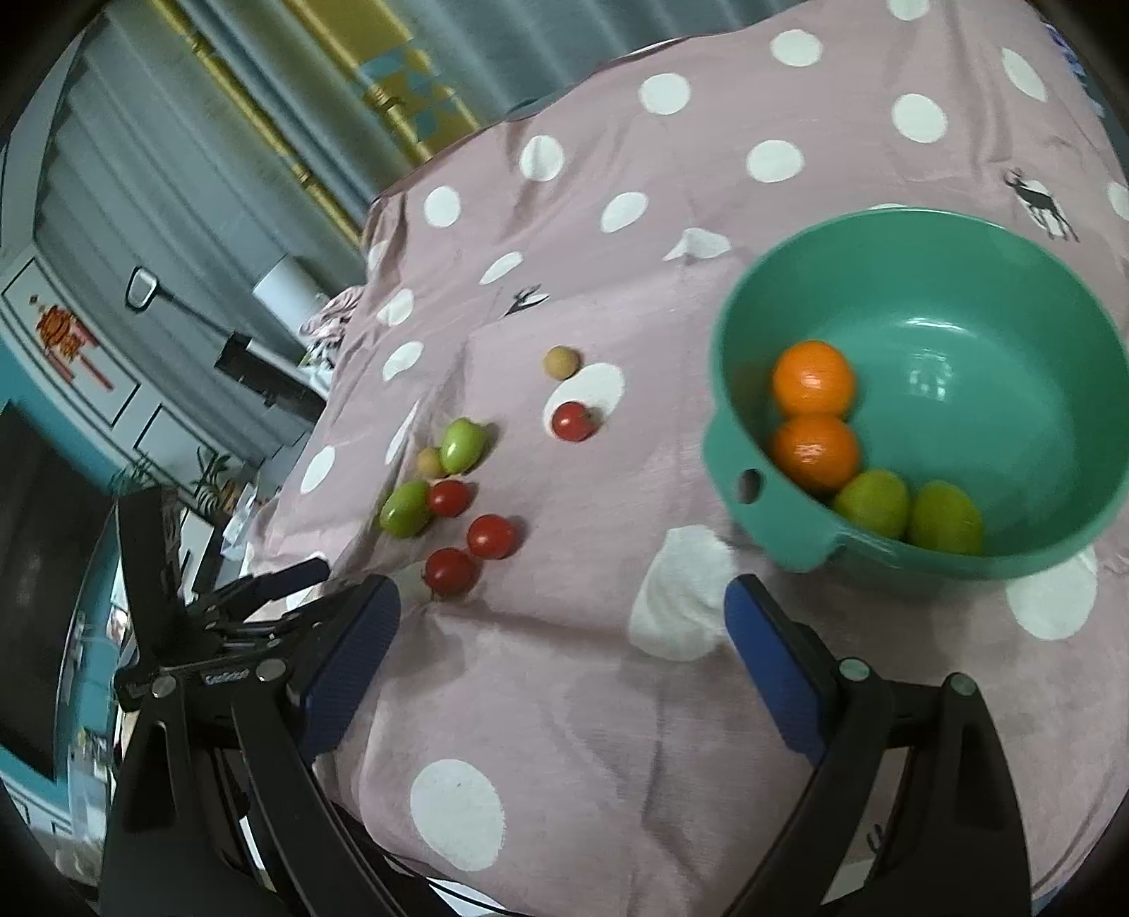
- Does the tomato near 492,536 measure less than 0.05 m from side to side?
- yes
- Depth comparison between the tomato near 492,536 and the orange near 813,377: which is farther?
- the tomato
